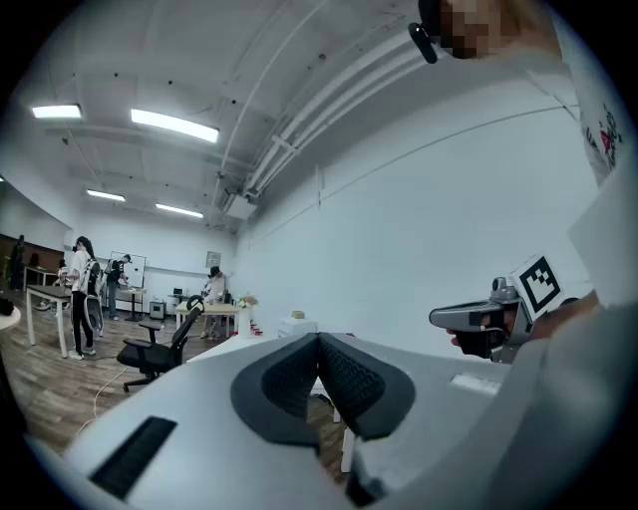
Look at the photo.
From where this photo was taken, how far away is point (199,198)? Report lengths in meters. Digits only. 3.5
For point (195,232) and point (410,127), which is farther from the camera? point (195,232)
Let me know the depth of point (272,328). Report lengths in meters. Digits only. 2.2
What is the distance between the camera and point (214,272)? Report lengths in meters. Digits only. 3.0
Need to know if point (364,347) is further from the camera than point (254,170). no
